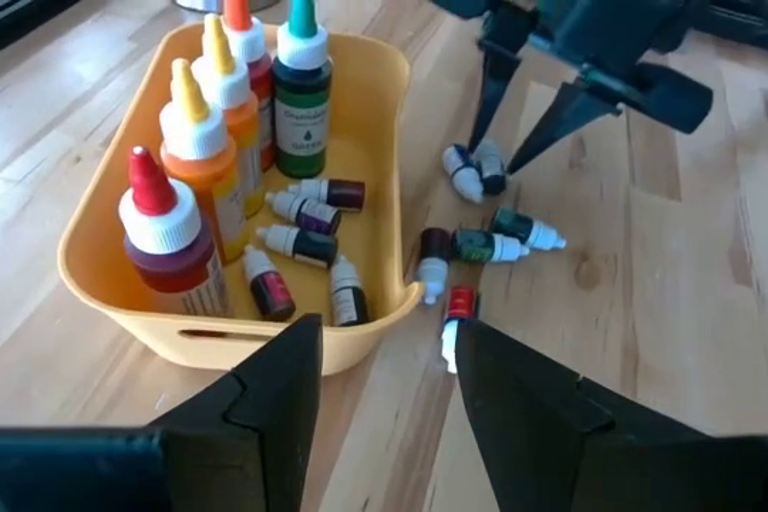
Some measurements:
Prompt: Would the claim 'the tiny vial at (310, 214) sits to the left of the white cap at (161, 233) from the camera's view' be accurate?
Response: no

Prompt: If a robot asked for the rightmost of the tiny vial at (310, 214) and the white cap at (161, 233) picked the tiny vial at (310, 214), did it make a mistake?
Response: no

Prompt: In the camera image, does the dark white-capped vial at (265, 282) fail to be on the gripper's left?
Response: no

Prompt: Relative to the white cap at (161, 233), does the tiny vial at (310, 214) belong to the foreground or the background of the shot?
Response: the background

